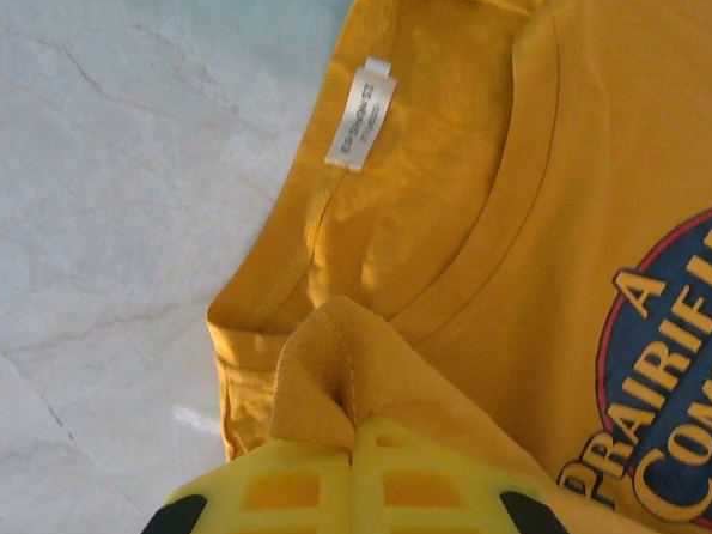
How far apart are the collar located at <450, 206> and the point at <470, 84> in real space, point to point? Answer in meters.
0.051 m.
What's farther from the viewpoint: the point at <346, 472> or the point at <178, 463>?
The point at <178, 463>.
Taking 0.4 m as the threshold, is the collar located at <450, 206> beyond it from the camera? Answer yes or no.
No.
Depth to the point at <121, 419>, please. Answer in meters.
0.209 m.
